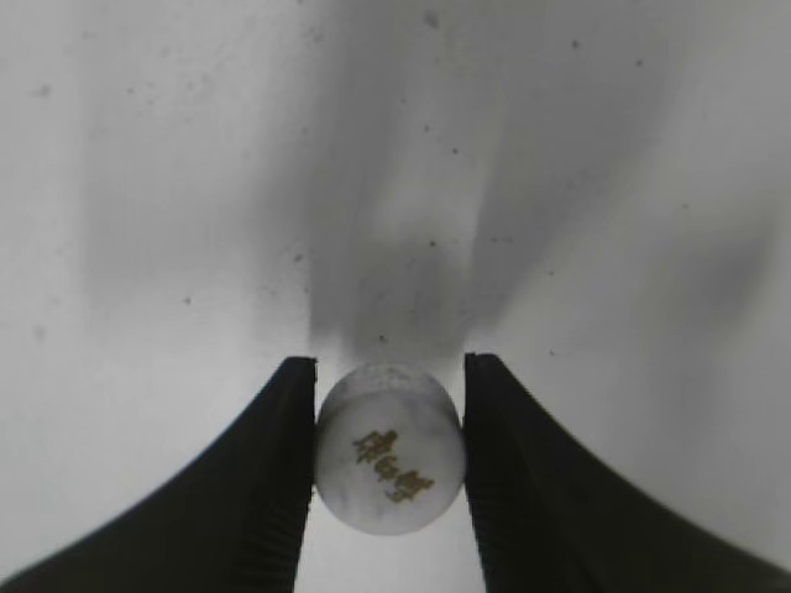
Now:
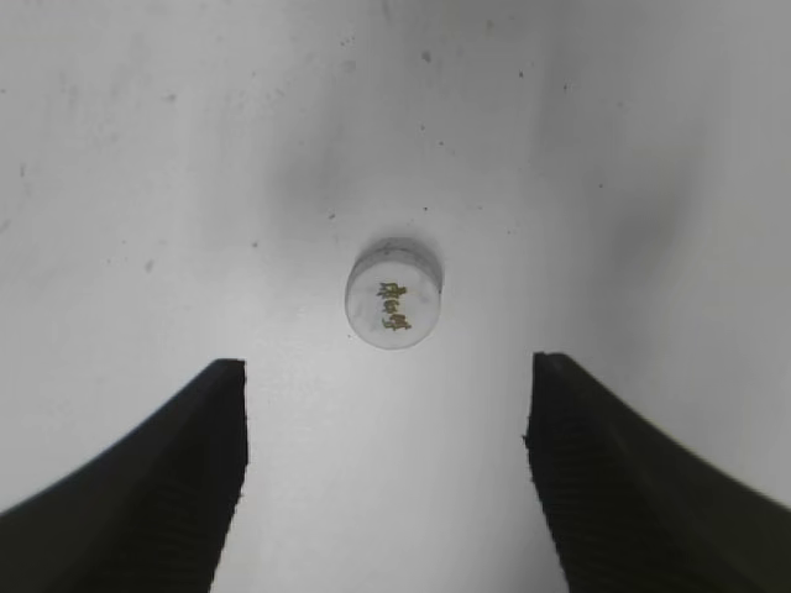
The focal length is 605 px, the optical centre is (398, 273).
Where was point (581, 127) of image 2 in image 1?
[665, 121]
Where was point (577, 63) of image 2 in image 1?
[664, 23]
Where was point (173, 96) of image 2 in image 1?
[43, 93]
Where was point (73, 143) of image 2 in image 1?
out of view
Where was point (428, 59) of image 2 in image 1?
[432, 23]
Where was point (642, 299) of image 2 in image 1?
[737, 357]
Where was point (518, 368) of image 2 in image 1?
hidden
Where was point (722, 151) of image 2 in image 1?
out of view
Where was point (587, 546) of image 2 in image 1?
on the gripper
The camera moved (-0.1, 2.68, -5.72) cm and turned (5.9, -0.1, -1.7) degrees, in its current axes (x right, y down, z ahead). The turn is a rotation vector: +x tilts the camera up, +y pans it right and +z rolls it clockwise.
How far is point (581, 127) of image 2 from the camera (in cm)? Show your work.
Same point in image 1: (665, 121)
Lens distortion: small
Without the rotation = (665, 121) rotated by (-5.9, 0.1, 1.7) degrees = (664, 193)
Shift in x = 664 - 581 = 83 px
Pixels from centre = 664 - 398 = 266 px
Depth = (focal length * move right - pixels from centre * move ahead) / shift = (605 * (-0.1) - 266 * (-5.72)) / 83 = (-60.5 - (-1521.52)) / 83 = 1461.02 / 83 = 17.6 cm
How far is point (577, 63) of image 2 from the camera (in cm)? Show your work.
Same point in image 1: (664, 23)
Lens distortion: small
Without the rotation = (664, 23) rotated by (-5.9, 0.1, 1.7) degrees = (662, 101)
Shift in x = 662 - 577 = 85 px
Pixels from centre = 662 - 398 = 264 px
Depth = (focal length * move right - pixels from centre * move ahead) / shift = (605 * (-0.1) - 264 * (-5.72)) / 85 = (-60.5 - (-1510.08)) / 85 = 1449.58 / 85 = 17.1 cm
